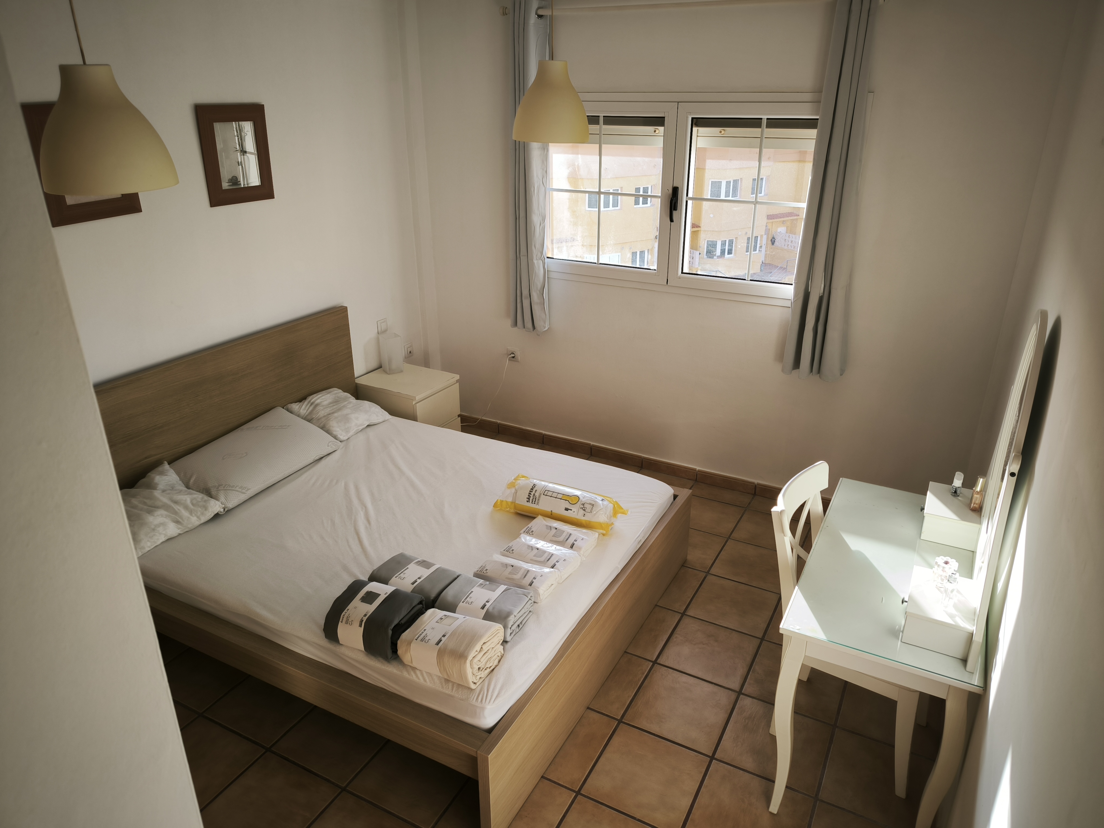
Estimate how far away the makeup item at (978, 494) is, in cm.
248.6
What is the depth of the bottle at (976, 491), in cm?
248.6
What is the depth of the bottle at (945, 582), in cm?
202.4
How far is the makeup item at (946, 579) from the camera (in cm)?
202.4
